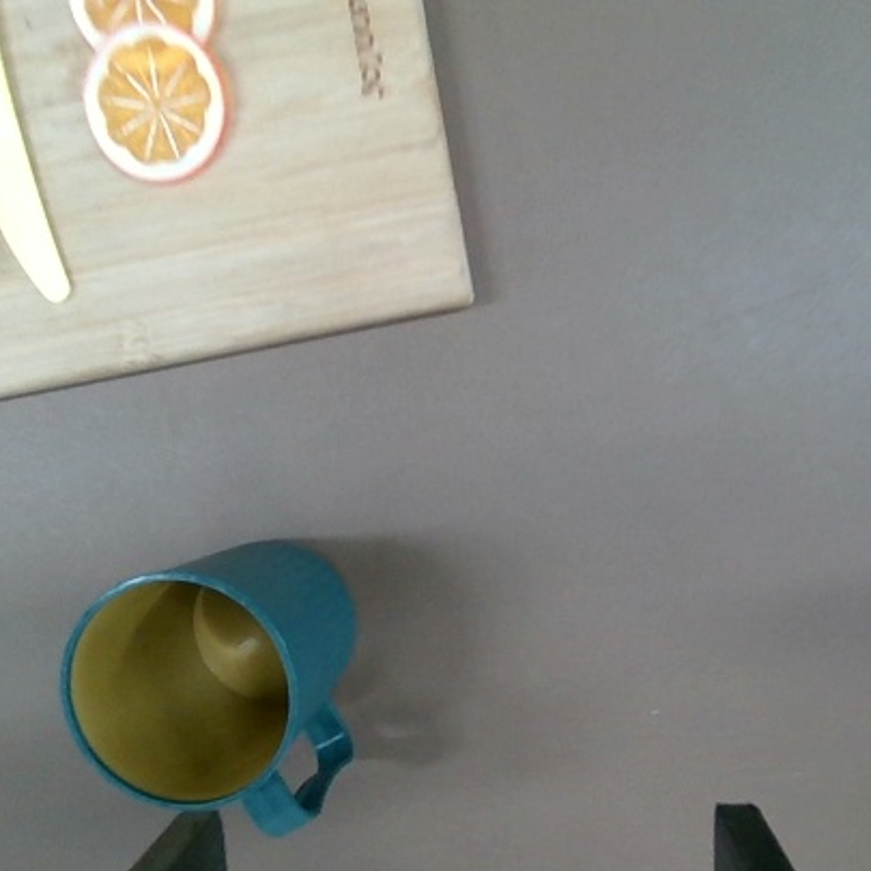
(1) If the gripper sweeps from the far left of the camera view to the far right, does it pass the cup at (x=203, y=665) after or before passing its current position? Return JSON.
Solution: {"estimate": "before"}
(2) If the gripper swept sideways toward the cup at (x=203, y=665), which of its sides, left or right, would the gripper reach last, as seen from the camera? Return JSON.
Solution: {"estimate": "left"}
